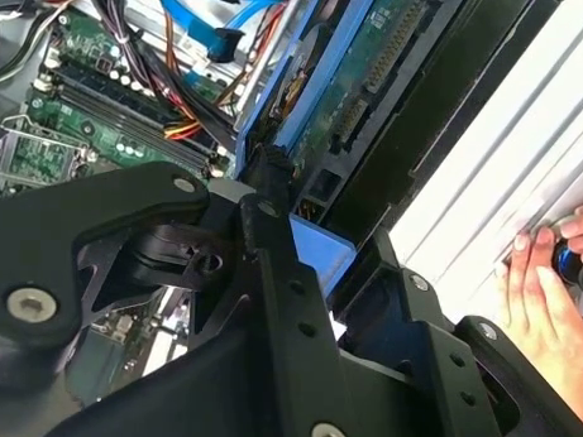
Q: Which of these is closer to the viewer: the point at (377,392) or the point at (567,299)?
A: the point at (377,392)
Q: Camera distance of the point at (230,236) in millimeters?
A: ~116 mm
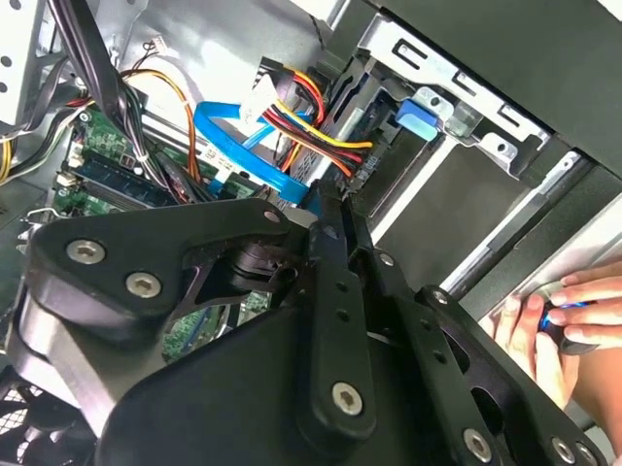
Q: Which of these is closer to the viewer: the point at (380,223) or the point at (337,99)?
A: the point at (380,223)
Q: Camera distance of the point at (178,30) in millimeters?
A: ~271 mm
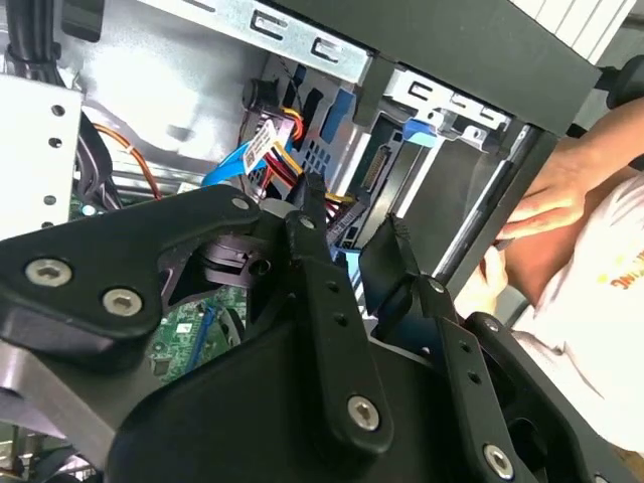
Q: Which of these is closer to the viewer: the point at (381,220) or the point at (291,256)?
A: the point at (291,256)
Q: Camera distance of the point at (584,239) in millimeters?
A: ~649 mm
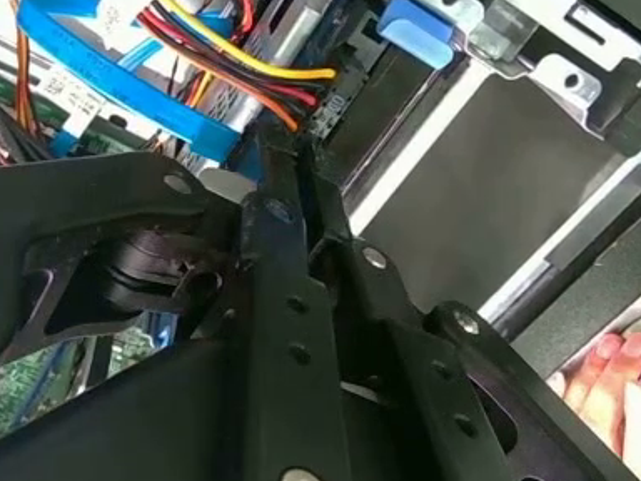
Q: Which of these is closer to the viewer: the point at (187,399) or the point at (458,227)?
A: the point at (187,399)
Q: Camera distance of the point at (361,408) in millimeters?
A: ~91 mm
